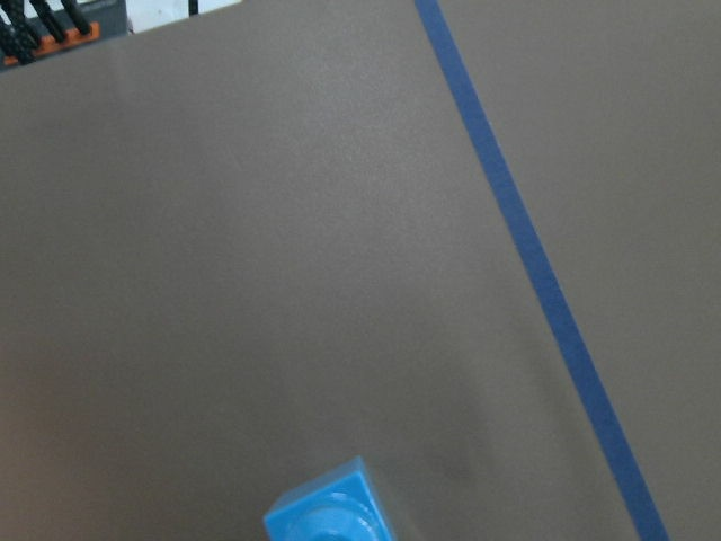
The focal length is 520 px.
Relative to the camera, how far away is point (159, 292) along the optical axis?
20.5 cm

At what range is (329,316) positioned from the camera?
0.204 meters

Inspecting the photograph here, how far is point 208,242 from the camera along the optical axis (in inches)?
8.27

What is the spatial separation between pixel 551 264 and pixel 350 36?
0.433 feet

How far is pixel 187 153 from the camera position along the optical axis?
0.717ft

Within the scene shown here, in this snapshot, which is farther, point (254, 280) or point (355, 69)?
point (355, 69)

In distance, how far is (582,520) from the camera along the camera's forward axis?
0.616ft

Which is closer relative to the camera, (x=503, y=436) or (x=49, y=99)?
(x=503, y=436)

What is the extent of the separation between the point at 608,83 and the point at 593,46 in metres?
0.019

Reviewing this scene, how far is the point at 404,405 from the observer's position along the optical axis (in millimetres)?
196

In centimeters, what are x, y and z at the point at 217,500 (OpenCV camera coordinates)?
(-5.2, 8.4, 18.8)

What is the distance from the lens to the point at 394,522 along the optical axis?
7.39 inches

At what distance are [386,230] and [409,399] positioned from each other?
6.7 cm

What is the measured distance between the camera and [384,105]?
0.224 metres

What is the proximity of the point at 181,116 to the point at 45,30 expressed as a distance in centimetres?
16.2

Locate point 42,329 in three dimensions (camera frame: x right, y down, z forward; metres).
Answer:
(-0.124, 0.024, 0.201)

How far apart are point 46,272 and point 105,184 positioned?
42 millimetres

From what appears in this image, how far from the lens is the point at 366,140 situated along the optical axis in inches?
8.69

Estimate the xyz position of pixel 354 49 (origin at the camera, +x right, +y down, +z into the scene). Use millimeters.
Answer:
(-3, -97, 230)

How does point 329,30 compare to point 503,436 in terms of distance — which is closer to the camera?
point 503,436

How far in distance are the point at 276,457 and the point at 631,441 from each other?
13.2 centimetres
